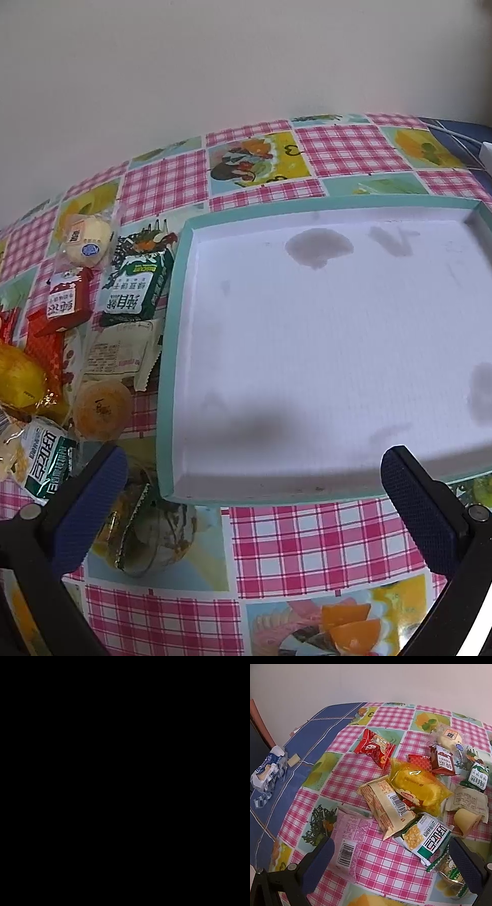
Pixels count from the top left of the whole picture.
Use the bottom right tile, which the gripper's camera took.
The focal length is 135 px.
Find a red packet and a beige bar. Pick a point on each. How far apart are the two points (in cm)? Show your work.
Red packet: at (374, 749), depth ~ 24.6 cm
Beige bar: at (386, 805), depth ~ 19.2 cm
Difference across the image ~ 10.9 cm
Depth difference = 24.6 - 19.2 = 5.4 cm
Straight-line distance = sqrt(difference across the image**2 + depth difference**2) = sqrt(10.9**2 + 5.4**2) = 12.2 cm
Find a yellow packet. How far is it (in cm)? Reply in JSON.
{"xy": [417, 785], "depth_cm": 18.6}
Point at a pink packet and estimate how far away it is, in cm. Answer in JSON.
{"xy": [350, 837], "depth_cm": 17.7}
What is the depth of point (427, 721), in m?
0.342
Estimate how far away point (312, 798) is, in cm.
24.7
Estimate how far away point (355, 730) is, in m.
0.346
